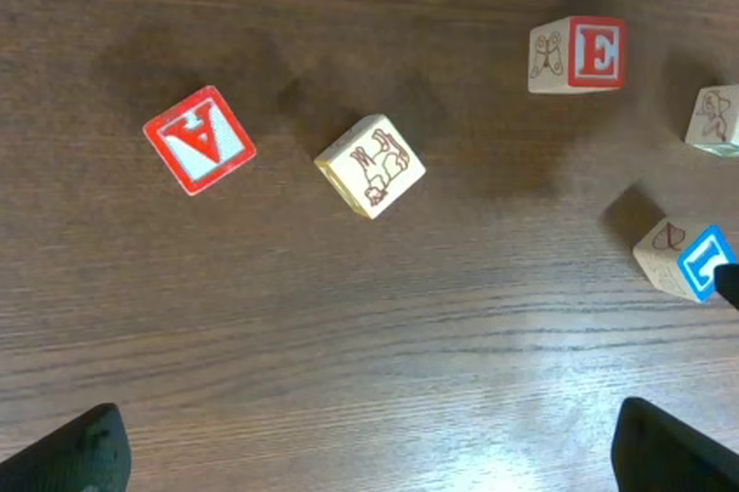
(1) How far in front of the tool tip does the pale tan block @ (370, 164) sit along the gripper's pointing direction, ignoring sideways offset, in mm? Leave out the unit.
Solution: 144
